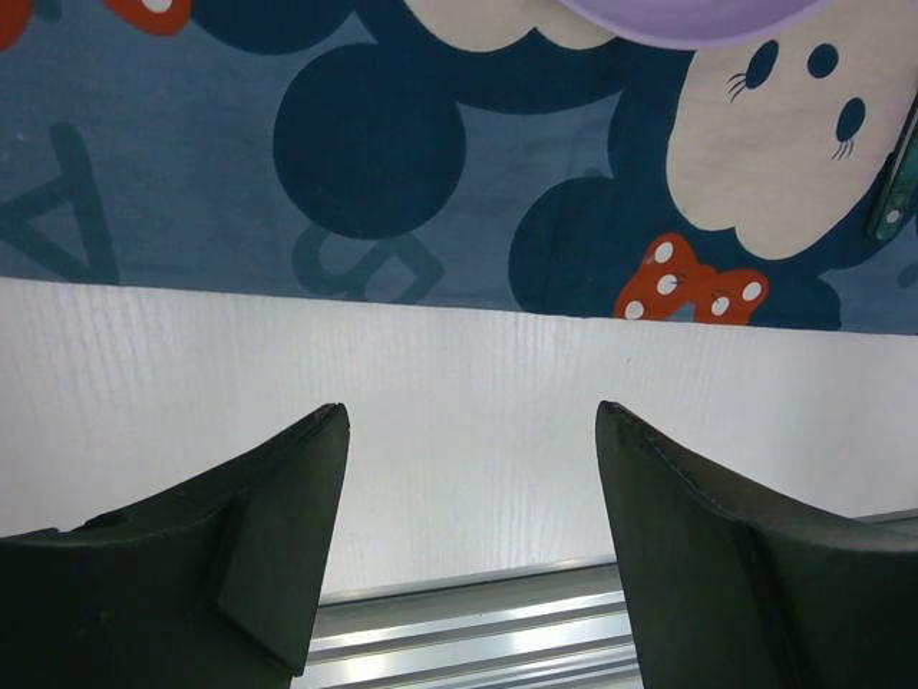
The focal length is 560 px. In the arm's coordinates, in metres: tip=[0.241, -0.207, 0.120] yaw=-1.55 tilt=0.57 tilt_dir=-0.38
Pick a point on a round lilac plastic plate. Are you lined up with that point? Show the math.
Round lilac plastic plate: pixel (690, 25)
Going straight down, the gripper lands at: (414, 309)
Offset right in the image ~ 0.103 m
Offset up in the image ~ 0.110 m
Image right, in the arm's axes = (cos(yaw), sin(yaw)) = (cos(-1.55), sin(-1.55)) = (0.021, -1.000)
Image up, in the arm's axes = (-sin(yaw), cos(yaw)) = (1.000, 0.021)
Move = offset right * image right + offset up * image up = 0.103 * (0.021, -1.000) + 0.110 * (1.000, 0.021) = (0.112, -0.101) m
Goal = tip + move = (0.241, -0.207) + (0.112, -0.101) = (0.353, -0.308) m
Distance to move = sqrt(0.112**2 + (-0.101)**2) = 0.151 m
Lined up (within 0.02 m)? 0.151 >= 0.02, so no
